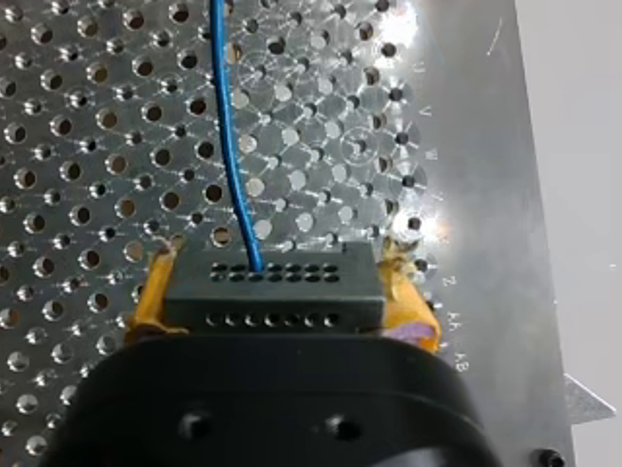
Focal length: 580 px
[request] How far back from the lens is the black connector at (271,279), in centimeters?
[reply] 11 cm
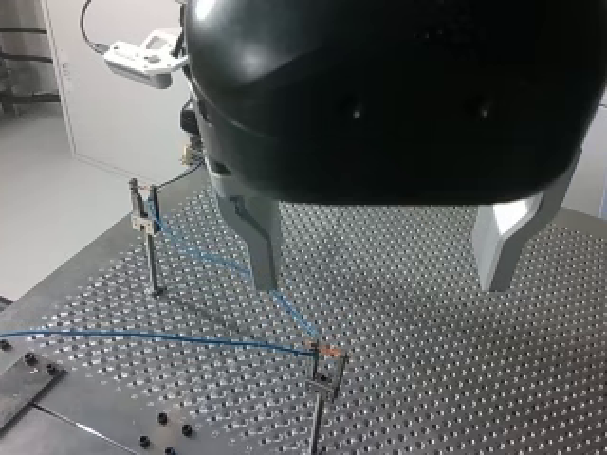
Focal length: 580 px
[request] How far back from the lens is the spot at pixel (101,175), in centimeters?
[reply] 218 cm
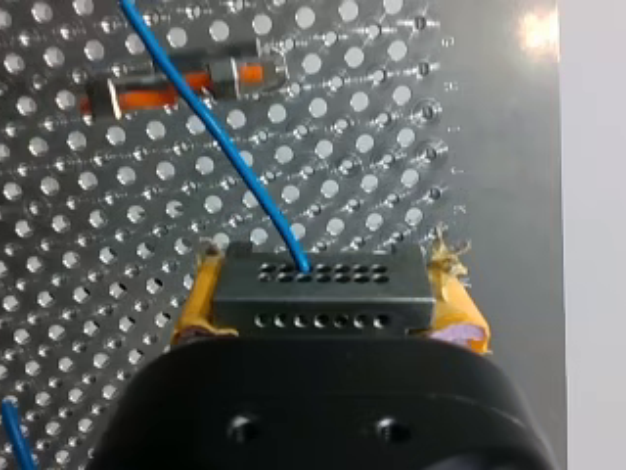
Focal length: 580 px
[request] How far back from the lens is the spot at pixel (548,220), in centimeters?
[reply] 29 cm
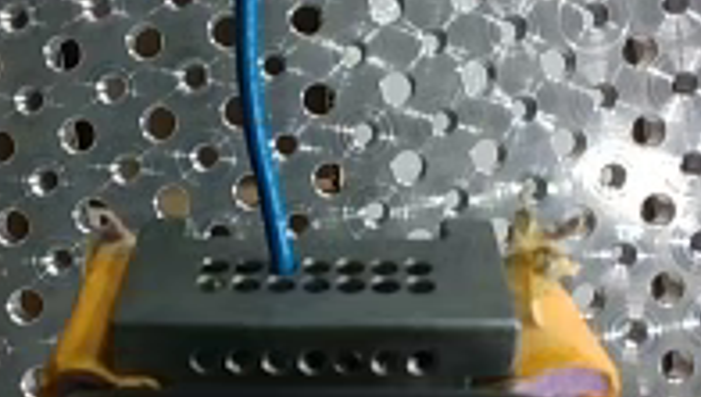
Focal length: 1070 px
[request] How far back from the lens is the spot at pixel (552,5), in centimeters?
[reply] 27 cm
